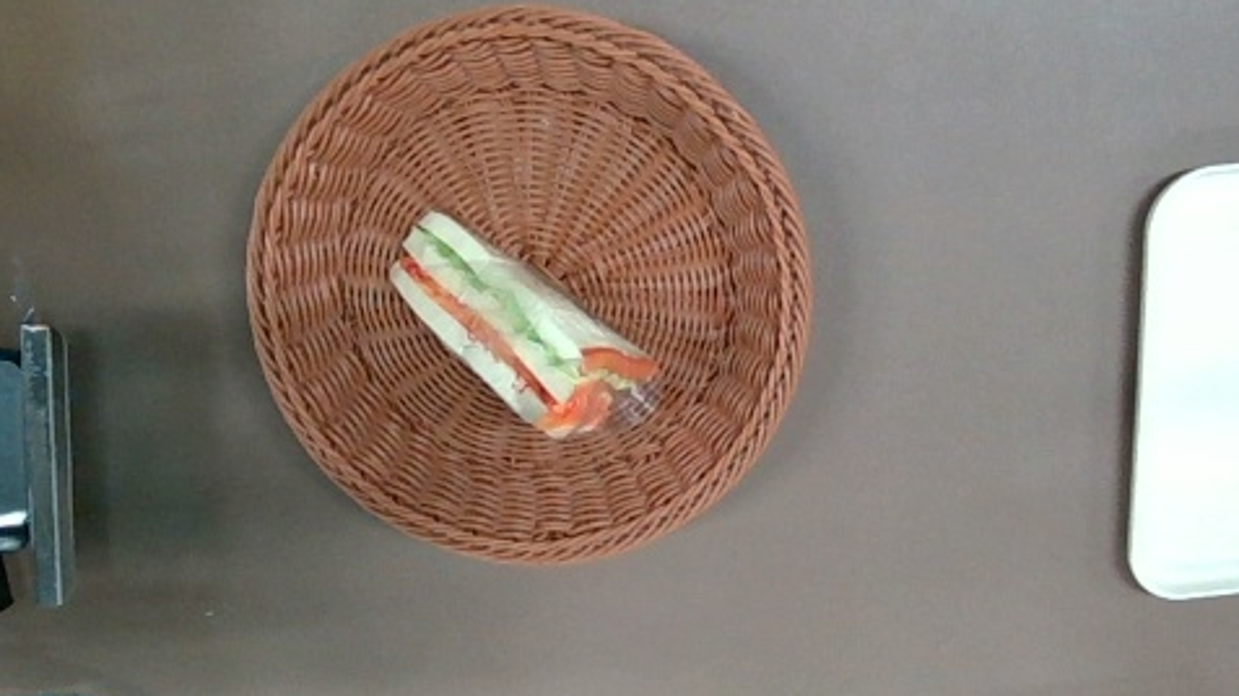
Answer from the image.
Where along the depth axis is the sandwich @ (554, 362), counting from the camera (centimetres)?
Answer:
Estimated at 46.5 cm.
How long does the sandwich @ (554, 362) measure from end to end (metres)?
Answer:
Estimated 0.155 m.
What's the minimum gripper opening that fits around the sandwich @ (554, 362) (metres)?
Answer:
Looks like 0.057 m.
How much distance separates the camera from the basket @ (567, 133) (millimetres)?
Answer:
The basket @ (567, 133) sits about 534 mm away.
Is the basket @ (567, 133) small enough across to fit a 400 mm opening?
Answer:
Yep
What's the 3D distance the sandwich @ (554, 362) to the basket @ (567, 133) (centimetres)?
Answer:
roughly 14.3 cm
